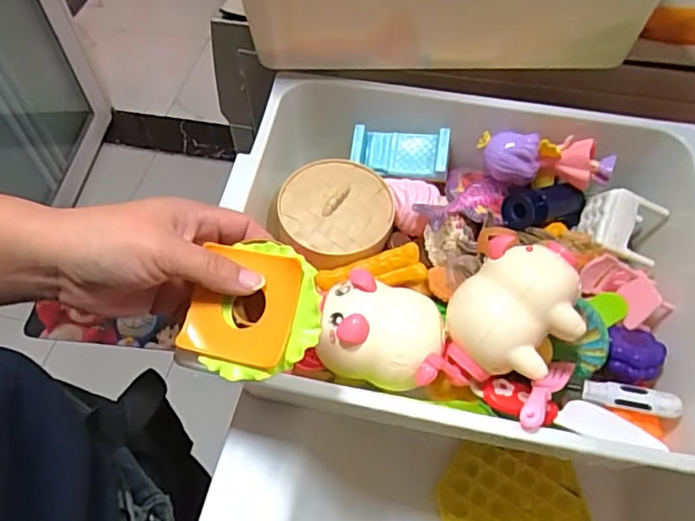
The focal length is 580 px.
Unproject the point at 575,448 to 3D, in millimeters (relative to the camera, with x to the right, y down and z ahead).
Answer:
(136, 113, 351)

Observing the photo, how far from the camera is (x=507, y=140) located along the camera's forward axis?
1.630ft

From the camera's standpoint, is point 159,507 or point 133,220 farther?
point 159,507

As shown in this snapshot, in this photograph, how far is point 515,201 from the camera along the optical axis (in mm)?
487

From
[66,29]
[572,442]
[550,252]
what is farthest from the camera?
[66,29]

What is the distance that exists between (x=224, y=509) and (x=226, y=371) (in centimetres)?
16.9

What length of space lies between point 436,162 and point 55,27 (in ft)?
5.397

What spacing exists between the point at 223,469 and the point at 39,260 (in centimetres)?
22.7

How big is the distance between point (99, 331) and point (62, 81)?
3.017 feet

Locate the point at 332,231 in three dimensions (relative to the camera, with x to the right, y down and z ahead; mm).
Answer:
(-12, -24, 476)

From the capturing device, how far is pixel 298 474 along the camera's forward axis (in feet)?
1.522

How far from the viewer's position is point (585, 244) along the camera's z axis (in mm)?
480

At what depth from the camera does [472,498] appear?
545 millimetres

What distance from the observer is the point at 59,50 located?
5.835ft

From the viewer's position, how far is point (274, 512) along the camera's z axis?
441 mm

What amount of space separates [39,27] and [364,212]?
5.462ft

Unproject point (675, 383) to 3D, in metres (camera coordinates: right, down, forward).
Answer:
(0.237, 0.089, 0.425)

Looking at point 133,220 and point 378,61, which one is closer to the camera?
point 133,220

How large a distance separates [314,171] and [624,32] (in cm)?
27.4

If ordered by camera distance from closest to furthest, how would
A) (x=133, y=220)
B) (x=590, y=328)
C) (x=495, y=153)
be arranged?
1. (x=133, y=220)
2. (x=590, y=328)
3. (x=495, y=153)

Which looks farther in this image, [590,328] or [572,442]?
[590,328]

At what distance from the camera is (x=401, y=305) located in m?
0.422

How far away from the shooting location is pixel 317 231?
47.2cm
